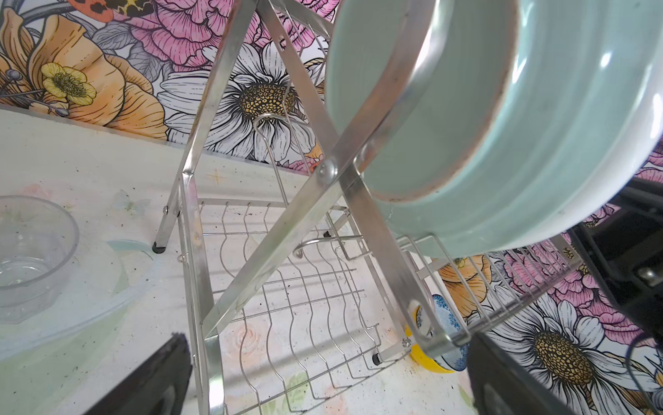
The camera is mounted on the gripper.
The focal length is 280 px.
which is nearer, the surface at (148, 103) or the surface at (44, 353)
The surface at (44, 353)
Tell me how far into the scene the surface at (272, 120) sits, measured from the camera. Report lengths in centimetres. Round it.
56 cm
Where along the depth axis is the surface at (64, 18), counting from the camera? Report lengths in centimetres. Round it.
34 cm
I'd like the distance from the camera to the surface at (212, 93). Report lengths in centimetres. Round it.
24 cm
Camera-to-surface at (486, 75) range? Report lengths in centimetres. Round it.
11 cm
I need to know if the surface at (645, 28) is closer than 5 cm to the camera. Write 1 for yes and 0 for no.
0
